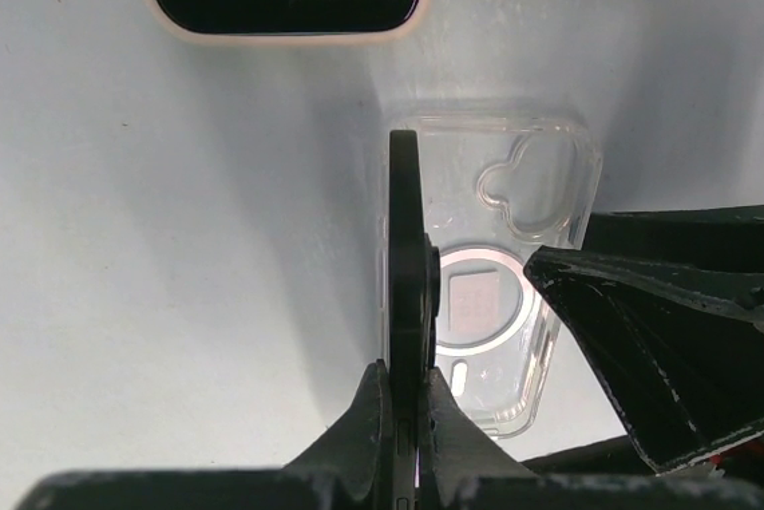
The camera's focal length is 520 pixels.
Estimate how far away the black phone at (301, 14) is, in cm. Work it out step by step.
True span ≈ 6.6 cm
Opposite edges: (165, 14), (412, 14)
Span in the image = 412 − 165 = 247 px
Distance from the camera = focal length × true span / span in the image = 520 × 6.6 / 247 = 13.9 cm
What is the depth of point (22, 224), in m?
0.173
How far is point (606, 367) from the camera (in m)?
0.167
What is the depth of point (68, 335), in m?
0.200
